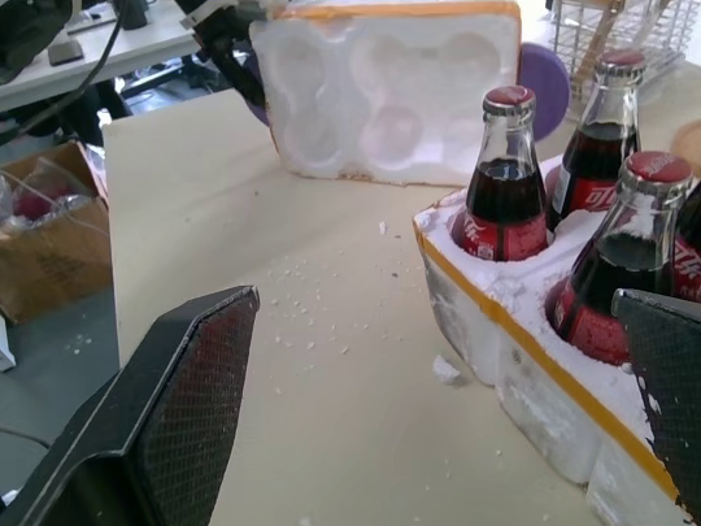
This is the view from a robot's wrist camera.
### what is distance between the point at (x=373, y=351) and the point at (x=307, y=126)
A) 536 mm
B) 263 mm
B

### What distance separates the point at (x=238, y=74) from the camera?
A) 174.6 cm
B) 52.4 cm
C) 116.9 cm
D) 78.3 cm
B

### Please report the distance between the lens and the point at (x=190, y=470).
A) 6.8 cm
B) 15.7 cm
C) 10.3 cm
A

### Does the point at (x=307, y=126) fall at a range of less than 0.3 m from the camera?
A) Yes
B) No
B

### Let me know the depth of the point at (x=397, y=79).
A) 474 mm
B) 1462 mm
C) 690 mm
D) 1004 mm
A

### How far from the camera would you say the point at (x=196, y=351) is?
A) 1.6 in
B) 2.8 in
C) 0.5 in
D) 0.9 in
B

